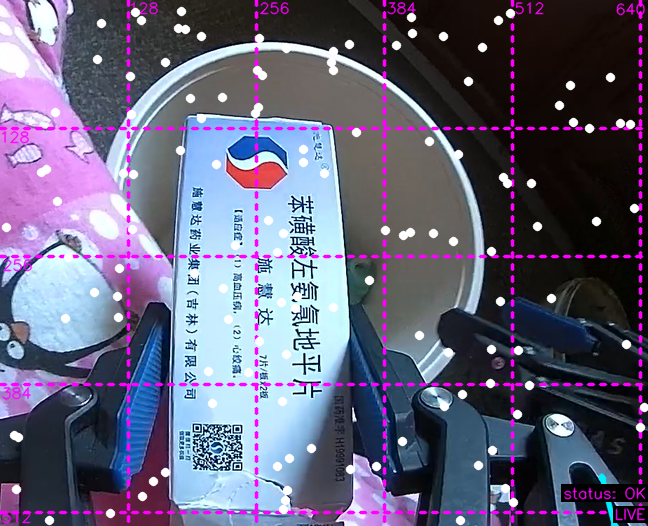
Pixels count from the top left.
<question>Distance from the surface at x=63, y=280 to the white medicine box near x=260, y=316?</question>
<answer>around 2.9 inches</answer>
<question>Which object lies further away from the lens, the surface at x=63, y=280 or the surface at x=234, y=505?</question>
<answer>the surface at x=63, y=280</answer>
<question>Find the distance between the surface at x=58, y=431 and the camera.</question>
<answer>around 2.5 inches</answer>
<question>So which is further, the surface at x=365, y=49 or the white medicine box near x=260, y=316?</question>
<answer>the surface at x=365, y=49</answer>
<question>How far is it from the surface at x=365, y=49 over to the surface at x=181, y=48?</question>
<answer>around 17.5 inches</answer>
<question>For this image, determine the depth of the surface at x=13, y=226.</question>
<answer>around 4.9 inches</answer>
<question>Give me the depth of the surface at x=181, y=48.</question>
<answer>around 30.9 inches</answer>
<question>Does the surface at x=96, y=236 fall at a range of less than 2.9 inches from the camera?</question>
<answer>no</answer>
